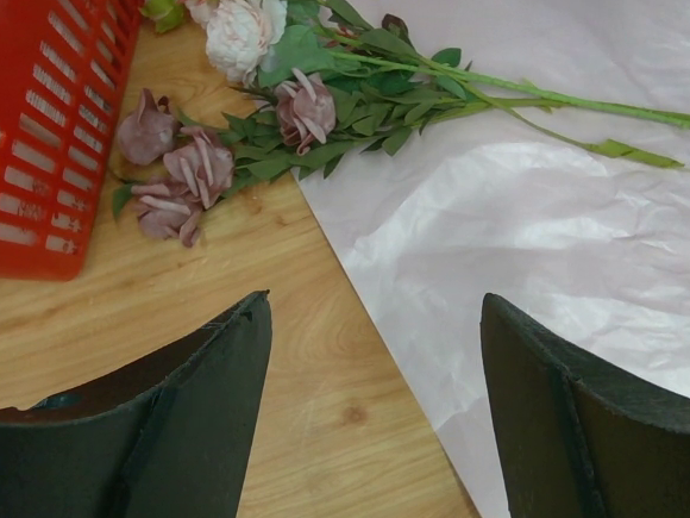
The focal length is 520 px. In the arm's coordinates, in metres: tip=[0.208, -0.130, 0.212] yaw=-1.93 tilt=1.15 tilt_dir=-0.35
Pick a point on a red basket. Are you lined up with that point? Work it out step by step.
Red basket: pixel (0, 37)
Where the gripper would land if lowered vertically: (381, 344)
Gap right in the picture: about -0.182 m
Gap up in the picture: about 0.131 m
Picture right, in the arm's axes = (cos(yaw), sin(yaw)) = (cos(-1.93), sin(-1.93)) = (-0.352, -0.936)
Picture up, in the arm's axes = (-sin(yaw), cos(yaw)) = (0.936, -0.352)
Move = gap right * picture right + gap up * picture up = -0.182 * (-0.352, -0.936) + 0.131 * (0.936, -0.352) = (0.187, 0.124) m
Target = tip + move = (0.208, -0.130) + (0.187, 0.124) = (0.395, -0.006) m
Distance to move = sqrt(0.187^2 + 0.124^2) = 0.224 m
Lined up (within 0.02 m)? 0.224 >= 0.02, so no
